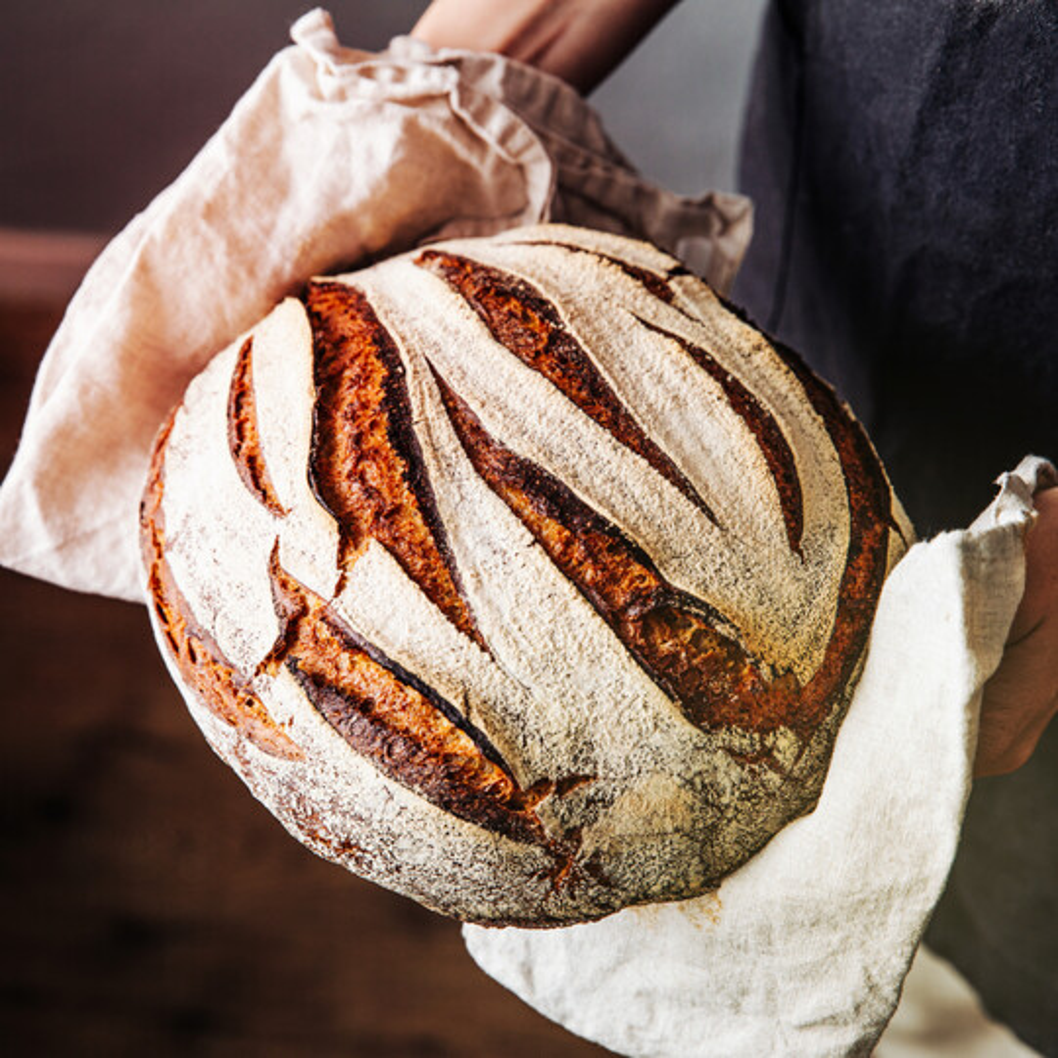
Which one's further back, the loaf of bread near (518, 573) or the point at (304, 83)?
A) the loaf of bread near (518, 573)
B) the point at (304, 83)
B
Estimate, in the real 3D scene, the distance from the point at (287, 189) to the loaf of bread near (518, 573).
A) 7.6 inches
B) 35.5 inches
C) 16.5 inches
A
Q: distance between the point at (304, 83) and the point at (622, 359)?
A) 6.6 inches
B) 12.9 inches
A
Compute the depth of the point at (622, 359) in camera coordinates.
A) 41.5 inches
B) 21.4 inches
B
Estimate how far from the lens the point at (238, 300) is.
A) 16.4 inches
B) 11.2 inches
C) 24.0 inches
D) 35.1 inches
C
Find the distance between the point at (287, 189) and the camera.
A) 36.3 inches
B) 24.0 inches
B
